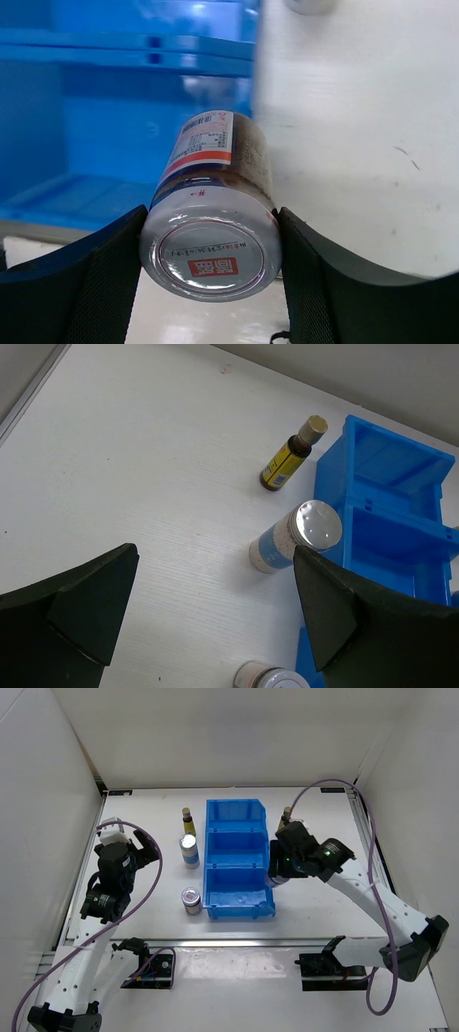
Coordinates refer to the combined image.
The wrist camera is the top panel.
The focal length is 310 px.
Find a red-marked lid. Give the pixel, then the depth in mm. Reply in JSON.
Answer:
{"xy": [210, 253], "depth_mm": 123}

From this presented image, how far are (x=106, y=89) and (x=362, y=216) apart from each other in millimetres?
317

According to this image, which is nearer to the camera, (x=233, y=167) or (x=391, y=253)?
(x=233, y=167)

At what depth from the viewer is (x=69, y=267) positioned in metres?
0.075

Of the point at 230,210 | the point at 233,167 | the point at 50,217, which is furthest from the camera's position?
the point at 50,217

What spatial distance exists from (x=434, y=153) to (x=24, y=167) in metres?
0.414

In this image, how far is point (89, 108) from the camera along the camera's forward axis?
35.0 cm

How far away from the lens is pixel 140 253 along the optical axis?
0.126 m

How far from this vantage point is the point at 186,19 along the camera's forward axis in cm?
30.7

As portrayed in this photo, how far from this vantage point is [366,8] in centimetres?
28.2

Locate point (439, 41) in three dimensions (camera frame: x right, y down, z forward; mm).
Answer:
(191, -118, 280)

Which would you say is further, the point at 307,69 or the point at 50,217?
the point at 307,69

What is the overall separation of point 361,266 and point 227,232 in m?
0.051

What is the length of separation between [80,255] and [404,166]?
12.63 inches

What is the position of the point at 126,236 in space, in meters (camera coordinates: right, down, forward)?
(-0.039, 0.024, 0.114)

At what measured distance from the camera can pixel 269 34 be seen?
0.986ft

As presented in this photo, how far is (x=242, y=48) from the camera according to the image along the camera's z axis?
0.803 feet

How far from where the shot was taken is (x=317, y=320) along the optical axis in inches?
3.30
